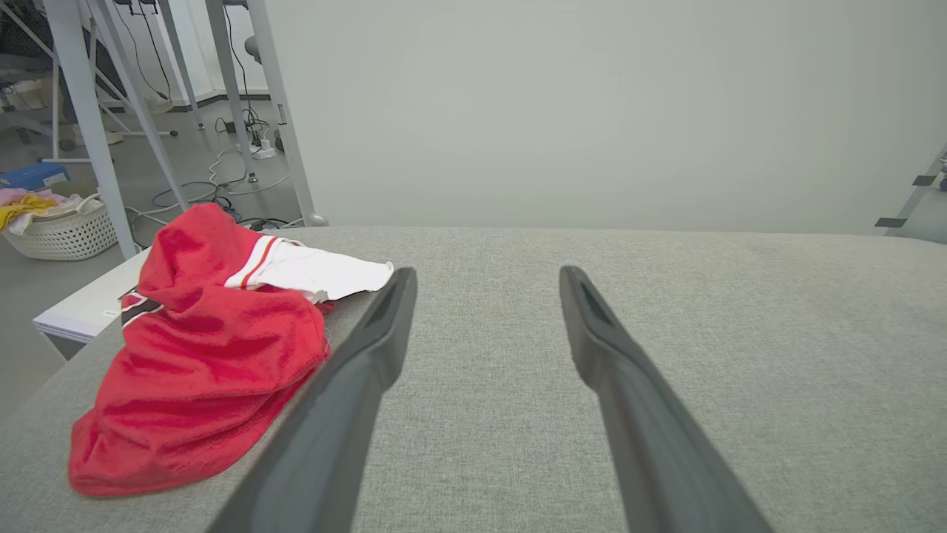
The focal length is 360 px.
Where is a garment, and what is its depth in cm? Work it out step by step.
Pixel: (204, 347)
Endpoints: (133, 495), (273, 238)
Apparent size = √((273 - 133)² + (495 - 238)²) = 293 px
Real size ≈ 19.3 cm
Distance from the camera = focal length × real size / apparent size = 360 × 19.3 / 293 = 23.7 cm
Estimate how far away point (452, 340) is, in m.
0.291
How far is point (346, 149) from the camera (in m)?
0.650
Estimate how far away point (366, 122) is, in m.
0.621
